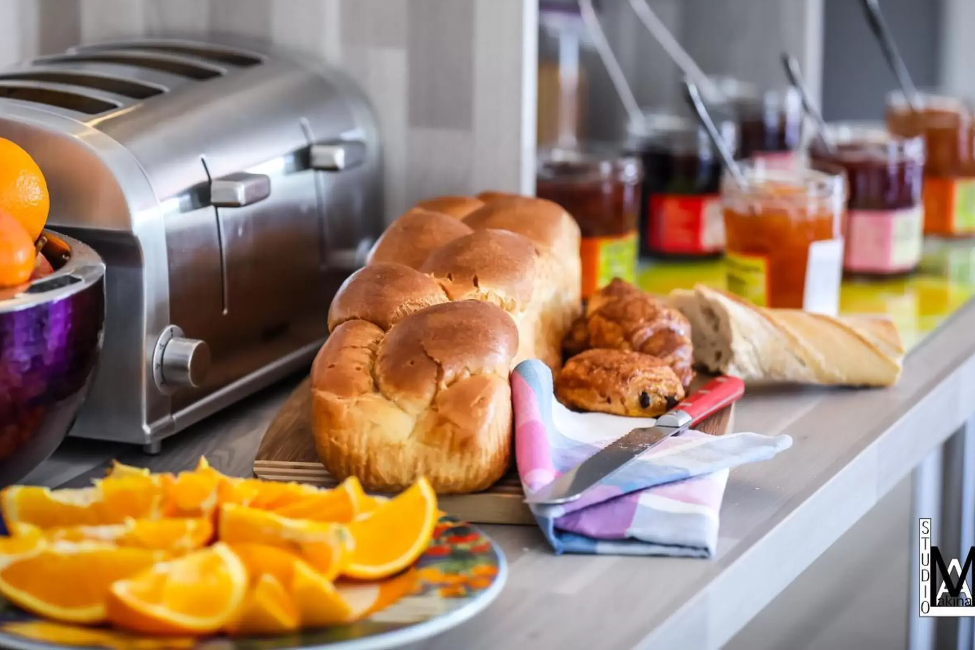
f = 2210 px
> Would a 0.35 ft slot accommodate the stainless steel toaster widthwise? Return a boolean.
False
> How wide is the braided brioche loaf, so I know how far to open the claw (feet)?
0.4 ft.
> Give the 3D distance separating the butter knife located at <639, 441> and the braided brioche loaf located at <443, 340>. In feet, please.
0.4 ft.
